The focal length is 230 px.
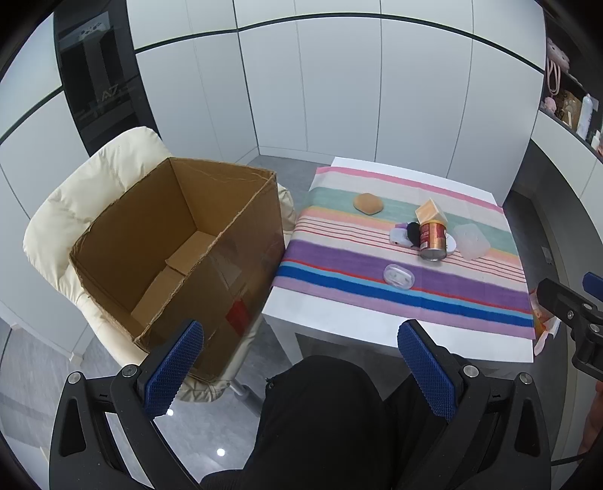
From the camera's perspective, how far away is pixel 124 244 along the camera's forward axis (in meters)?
0.36

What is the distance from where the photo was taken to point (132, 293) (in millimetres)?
406

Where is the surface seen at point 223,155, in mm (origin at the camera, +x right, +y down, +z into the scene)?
(-500, -650, 1362)

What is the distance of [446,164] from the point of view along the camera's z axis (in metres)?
1.08

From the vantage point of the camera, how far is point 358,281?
39.3cm

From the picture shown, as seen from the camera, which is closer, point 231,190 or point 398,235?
point 231,190

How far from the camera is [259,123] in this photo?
1.48 m

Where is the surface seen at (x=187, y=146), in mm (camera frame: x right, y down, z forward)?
(-624, -602, 1083)

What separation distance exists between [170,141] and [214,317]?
3.642ft

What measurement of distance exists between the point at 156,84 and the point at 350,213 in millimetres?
1098

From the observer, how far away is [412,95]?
0.89 metres

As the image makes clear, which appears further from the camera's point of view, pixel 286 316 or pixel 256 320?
pixel 256 320

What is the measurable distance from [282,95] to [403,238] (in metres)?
1.31

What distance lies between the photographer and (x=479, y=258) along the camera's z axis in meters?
0.40

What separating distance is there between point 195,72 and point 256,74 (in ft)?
1.46

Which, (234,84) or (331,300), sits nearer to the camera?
(331,300)

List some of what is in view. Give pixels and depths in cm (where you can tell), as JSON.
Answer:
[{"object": "cream padded chair", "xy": [75, 196]}, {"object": "white table", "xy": [339, 320], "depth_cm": 35.1}]

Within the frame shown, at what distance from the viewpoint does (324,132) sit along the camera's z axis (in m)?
1.32
